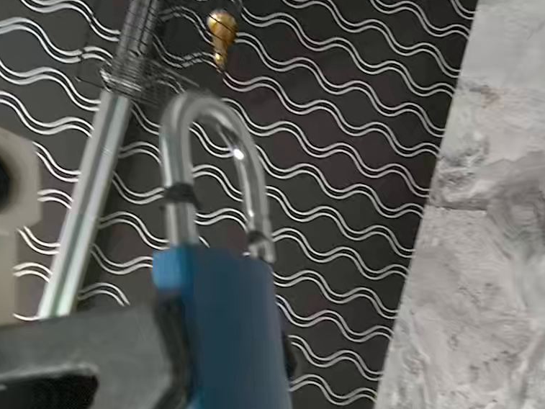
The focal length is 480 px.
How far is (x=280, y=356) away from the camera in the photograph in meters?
0.11

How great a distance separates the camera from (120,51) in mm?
573

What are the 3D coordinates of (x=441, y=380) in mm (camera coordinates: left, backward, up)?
(-163, -444, -159)

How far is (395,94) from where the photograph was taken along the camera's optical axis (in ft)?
2.19

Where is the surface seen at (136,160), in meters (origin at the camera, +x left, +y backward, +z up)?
(0.161, -0.594, 0.045)

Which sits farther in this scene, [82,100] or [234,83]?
[234,83]

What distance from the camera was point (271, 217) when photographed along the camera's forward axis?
0.62 meters

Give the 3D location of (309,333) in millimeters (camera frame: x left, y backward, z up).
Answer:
(-49, -621, -161)

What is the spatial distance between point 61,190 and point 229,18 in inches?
10.56

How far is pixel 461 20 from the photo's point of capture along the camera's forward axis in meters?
0.70

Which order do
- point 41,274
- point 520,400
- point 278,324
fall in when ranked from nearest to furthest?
point 278,324 < point 520,400 < point 41,274

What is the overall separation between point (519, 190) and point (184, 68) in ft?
1.33

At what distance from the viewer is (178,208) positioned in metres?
0.10

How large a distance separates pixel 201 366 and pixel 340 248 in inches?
22.15

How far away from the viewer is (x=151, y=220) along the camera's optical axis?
0.59 metres

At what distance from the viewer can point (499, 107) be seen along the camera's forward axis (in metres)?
0.49

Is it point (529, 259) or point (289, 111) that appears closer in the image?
point (529, 259)

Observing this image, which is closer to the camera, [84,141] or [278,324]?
[278,324]

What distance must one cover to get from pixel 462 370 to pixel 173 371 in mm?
405

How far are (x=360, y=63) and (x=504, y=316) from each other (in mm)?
387

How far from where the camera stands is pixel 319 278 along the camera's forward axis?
629 millimetres

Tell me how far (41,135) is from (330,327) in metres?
0.41

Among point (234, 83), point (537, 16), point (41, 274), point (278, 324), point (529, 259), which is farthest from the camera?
point (234, 83)
